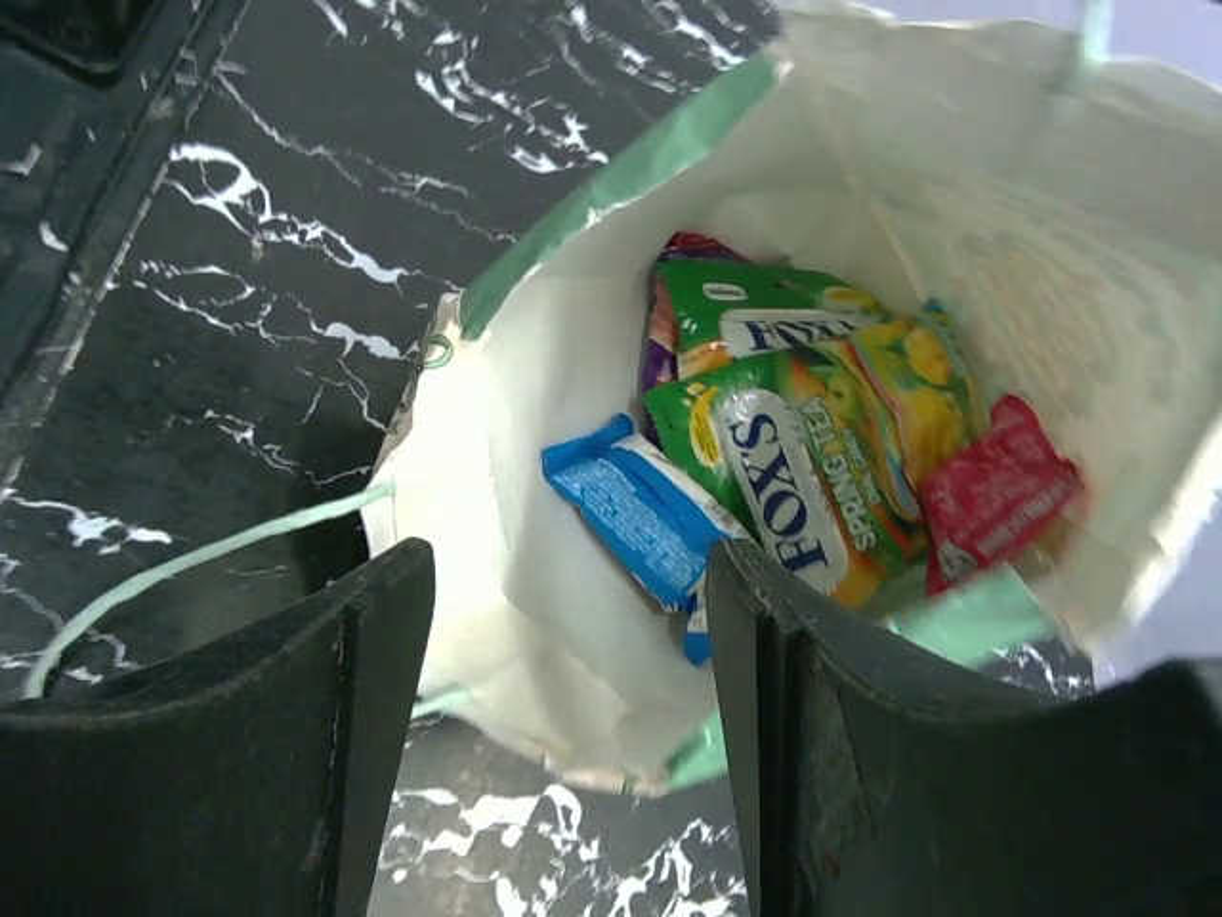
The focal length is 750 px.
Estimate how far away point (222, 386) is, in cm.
25.6
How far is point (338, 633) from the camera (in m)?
0.095
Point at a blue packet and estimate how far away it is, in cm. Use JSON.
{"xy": [640, 518], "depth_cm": 30.1}
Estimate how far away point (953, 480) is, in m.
0.331
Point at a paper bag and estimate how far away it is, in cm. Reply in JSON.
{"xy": [554, 650], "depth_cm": 26.8}
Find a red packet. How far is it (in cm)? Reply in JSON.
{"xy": [1003, 497], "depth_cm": 31.1}
